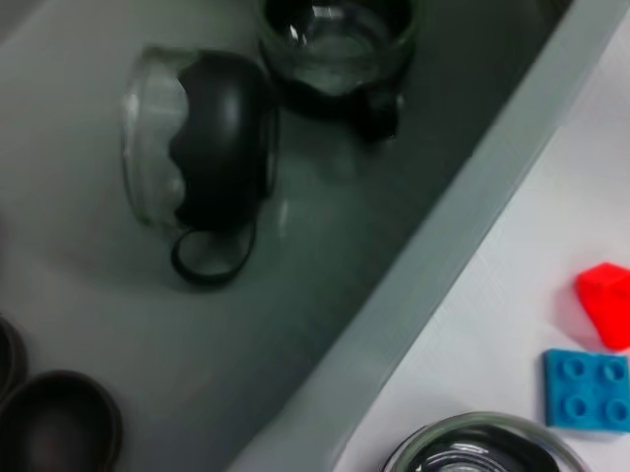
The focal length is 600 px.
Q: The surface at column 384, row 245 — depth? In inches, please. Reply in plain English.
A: The range from the camera to the surface at column 384, row 245 is 10.9 inches.
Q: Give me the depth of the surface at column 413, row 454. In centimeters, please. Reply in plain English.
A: The distance from the camera to the surface at column 413, row 454 is 21.8 centimeters.
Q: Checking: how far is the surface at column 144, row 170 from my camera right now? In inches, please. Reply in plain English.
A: From the lens, the surface at column 144, row 170 is about 8.8 inches away.
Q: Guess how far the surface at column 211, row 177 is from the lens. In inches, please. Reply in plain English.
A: The surface at column 211, row 177 appears at a camera distance of 8.8 inches.
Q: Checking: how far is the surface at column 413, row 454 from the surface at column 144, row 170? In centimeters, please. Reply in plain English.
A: The real-world distance between the surface at column 413, row 454 and the surface at column 144, row 170 is approximately 14.3 centimeters.
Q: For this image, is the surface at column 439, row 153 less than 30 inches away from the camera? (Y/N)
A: Y
